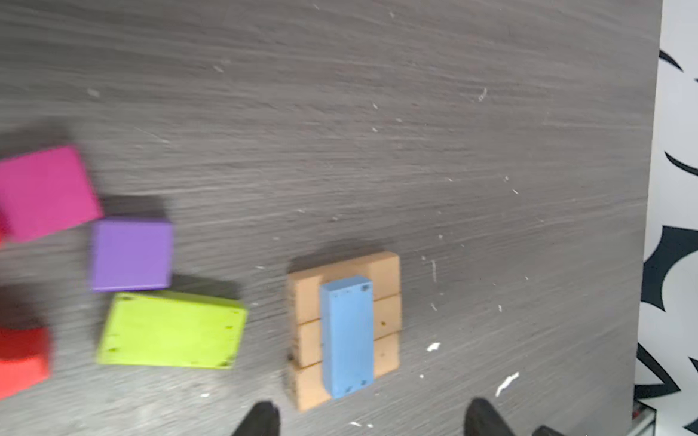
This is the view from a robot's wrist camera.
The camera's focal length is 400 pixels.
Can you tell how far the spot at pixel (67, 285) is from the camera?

Close to 0.185 m.

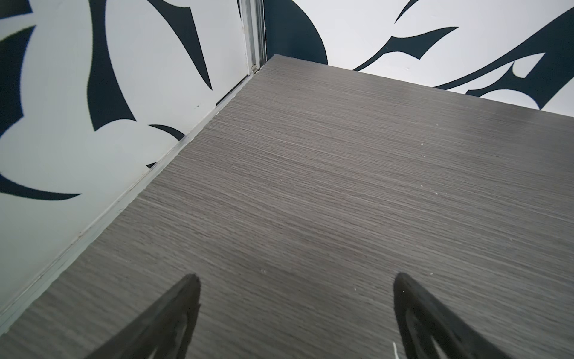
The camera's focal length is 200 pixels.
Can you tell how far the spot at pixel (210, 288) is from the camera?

Close to 0.149 m.

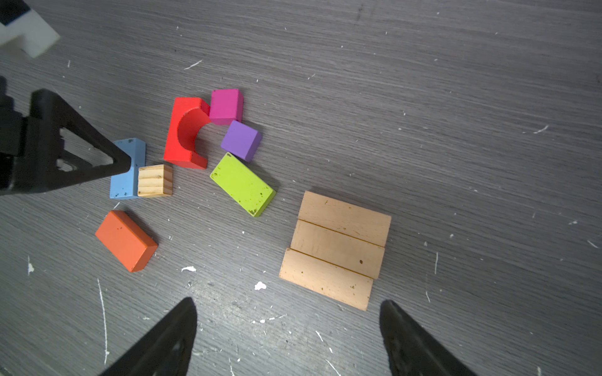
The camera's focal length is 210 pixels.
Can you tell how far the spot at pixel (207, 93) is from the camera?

Close to 0.237 m.

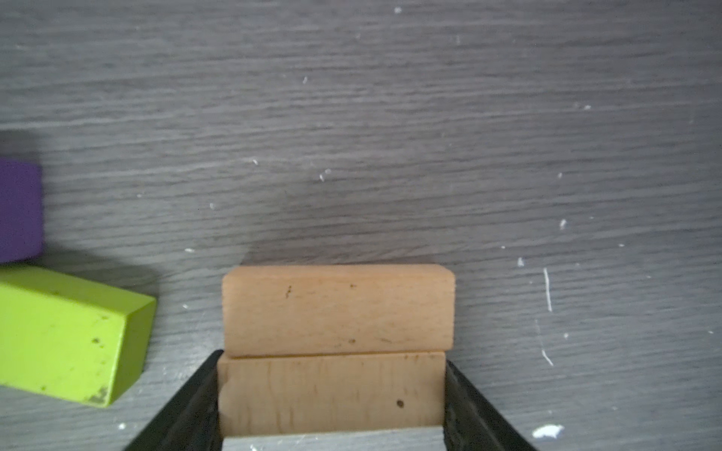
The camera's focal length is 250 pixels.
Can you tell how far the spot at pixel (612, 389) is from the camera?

Close to 0.105 m.

